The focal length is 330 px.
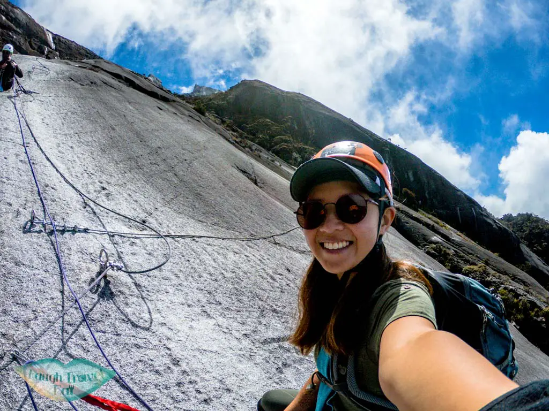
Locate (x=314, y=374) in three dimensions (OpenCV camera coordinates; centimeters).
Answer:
(28, 116, 226)

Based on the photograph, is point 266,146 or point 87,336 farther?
point 266,146

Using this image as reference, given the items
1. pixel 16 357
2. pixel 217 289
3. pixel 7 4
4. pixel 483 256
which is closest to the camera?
pixel 16 357

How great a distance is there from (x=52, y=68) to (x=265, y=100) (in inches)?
1126

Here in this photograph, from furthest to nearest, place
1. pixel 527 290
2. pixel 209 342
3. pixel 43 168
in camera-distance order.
pixel 527 290 > pixel 43 168 > pixel 209 342

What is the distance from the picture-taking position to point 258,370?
3506 millimetres

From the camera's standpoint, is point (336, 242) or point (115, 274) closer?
point (336, 242)

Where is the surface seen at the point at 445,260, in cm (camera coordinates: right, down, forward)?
(863, 278, 1666)

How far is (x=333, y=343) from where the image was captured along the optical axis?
1.48 meters

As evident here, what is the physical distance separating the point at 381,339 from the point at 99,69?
1968 centimetres

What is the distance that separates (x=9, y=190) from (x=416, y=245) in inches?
667

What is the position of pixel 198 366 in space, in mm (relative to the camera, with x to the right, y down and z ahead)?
(-749, 1591, 3254)

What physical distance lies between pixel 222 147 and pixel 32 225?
861 cm

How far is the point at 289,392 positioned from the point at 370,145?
111 feet

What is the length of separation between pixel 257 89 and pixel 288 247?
121 feet

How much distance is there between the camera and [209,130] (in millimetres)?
15047

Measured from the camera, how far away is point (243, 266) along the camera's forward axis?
552cm

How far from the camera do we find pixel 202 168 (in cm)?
922

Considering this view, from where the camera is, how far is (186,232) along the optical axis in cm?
577

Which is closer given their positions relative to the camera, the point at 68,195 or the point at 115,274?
the point at 115,274

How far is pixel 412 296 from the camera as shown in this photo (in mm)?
1294

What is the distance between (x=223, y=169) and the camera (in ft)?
32.6

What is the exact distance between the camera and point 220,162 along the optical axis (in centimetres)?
1040
